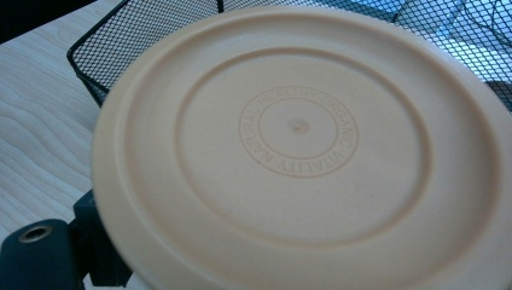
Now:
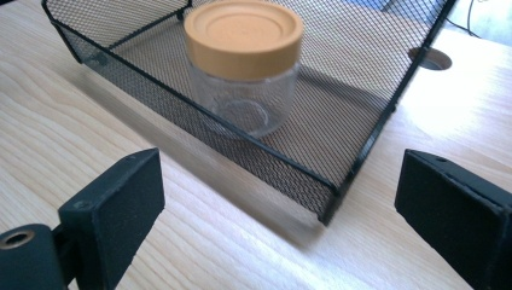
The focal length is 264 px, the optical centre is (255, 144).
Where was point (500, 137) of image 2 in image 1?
out of view
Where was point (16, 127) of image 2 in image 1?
[40, 200]
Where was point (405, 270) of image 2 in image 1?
out of view
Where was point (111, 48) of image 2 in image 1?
hidden
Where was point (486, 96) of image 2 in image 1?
out of view
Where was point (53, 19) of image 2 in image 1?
[79, 74]
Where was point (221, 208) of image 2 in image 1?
out of view
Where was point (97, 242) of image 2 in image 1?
on the gripper
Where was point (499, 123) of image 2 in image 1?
out of view
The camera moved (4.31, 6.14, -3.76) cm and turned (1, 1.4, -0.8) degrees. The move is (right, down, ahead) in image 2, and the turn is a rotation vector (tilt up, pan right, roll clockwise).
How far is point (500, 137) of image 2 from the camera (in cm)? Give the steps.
Match in image 1: out of view, so can't triangulate
Estimated depth ≈ 23.8 cm
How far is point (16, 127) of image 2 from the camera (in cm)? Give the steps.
Match in image 1: (40, 200)
Lens distortion: small
With the camera's turn undone = (40, 200) rotated by (-1, -1.4, 0.8) degrees = (27, 203)
Parallax in y = 203 - 127 = 76 px
Pixels from centre = 203 - 144 = 59 px
Depth = (focal length × move down - pixels from centre × move ahead) / parallax = (264 × 6.14 - 59 × (-3.76)) / 76 = (1620.96 - (-221.84)) / 76 = 1842.8 / 76 = 24.2 cm
